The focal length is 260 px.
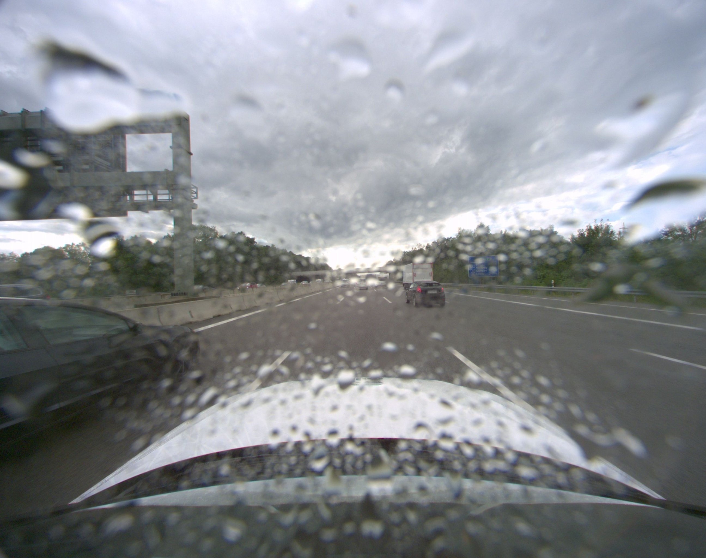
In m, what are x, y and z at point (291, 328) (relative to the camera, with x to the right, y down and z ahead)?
(-2.20, 1.66, 8.72)

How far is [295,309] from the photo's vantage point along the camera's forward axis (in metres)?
14.3

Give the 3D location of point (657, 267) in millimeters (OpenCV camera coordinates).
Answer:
(27923, -881, 24638)

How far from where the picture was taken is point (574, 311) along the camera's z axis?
1177cm

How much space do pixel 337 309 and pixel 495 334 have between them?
8.53 m

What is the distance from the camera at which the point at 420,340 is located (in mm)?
6566

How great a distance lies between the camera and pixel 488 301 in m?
17.9

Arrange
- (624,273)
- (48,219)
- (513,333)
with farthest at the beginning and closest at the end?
1. (624,273)
2. (48,219)
3. (513,333)

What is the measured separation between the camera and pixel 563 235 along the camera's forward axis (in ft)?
152

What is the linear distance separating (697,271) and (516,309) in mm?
20459

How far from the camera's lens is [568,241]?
46.6 meters

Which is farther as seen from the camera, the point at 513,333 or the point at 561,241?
the point at 561,241

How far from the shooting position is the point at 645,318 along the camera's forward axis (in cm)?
955

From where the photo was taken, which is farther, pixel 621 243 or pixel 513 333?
pixel 621 243

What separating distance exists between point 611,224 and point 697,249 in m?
8.58

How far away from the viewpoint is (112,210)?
14066 millimetres

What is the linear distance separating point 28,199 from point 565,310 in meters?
27.8

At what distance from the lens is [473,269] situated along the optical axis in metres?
38.1

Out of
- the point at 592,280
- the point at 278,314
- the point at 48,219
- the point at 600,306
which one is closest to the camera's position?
the point at 278,314

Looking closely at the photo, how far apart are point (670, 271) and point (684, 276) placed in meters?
1.69

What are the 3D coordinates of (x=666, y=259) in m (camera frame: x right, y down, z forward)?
(26.83, -1.53, 22.96)

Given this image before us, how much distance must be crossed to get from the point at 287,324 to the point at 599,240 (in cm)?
3795

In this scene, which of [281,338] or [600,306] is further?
[600,306]
